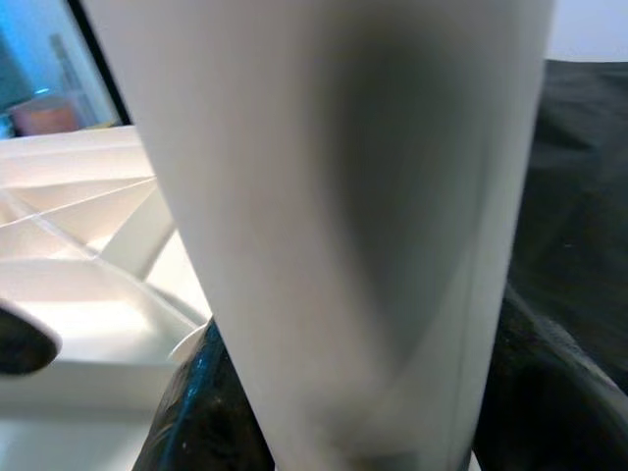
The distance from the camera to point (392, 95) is 4.0 cm.
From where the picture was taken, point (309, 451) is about 5.8 cm away.
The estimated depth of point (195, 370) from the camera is 6.1 cm.
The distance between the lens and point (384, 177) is 4.4 cm.
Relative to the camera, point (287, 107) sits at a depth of 4.0 cm.
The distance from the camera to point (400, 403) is 5.3 cm.
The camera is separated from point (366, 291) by 5.0 cm.
